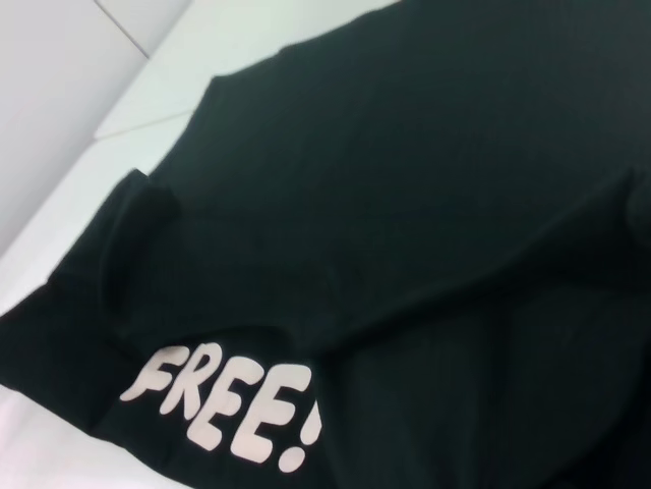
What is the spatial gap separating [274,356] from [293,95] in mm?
283

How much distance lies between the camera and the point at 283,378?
333 millimetres

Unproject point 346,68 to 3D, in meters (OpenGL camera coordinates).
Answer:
(0.013, 0.152, -0.527)

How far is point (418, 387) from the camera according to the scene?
0.28 m

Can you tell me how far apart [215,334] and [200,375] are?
30mm

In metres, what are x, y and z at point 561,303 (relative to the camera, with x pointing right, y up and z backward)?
(0.099, -0.024, -0.267)

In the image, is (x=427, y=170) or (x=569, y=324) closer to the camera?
(x=569, y=324)

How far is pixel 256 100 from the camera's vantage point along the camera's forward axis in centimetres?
59.4

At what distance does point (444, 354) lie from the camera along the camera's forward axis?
0.28 metres

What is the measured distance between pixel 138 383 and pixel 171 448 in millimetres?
71

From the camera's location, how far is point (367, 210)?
0.39 m

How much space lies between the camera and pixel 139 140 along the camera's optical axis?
0.75 metres

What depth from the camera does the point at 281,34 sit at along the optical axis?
2.241 ft

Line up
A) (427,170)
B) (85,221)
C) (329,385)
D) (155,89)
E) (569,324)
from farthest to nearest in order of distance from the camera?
(155,89)
(85,221)
(427,170)
(329,385)
(569,324)

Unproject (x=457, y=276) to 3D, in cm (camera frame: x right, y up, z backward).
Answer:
(6.1, -1.5, -30.0)

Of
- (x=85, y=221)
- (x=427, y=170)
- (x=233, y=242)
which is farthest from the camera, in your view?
(x=85, y=221)

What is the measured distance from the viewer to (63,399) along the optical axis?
0.41 m

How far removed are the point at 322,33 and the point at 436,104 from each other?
0.24m

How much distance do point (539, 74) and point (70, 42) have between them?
75.3 cm

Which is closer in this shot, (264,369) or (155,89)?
(264,369)

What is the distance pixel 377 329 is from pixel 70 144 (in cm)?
74.3

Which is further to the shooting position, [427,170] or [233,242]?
[233,242]

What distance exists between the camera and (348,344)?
0.32 m
